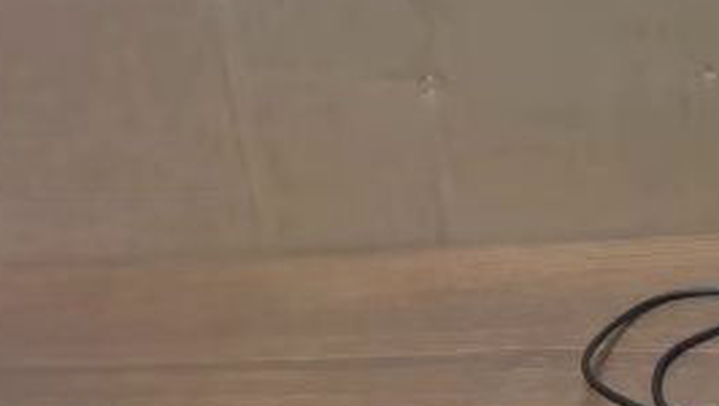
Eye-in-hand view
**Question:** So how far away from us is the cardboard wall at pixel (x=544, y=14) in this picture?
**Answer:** 0.576 metres.

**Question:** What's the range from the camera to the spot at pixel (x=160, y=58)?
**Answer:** 0.679 metres.

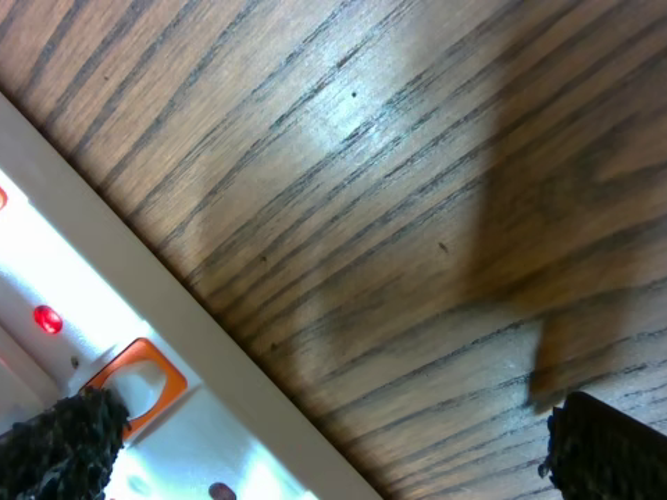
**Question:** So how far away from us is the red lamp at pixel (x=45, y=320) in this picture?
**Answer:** 0.096 metres.

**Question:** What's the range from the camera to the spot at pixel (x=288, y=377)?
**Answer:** 0.116 metres.

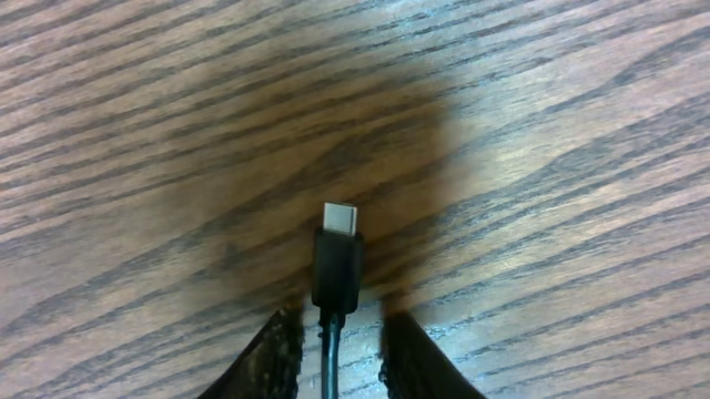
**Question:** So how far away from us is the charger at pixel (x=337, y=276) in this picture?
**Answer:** 0.086 metres.

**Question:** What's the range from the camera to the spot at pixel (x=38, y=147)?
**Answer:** 0.088 metres.

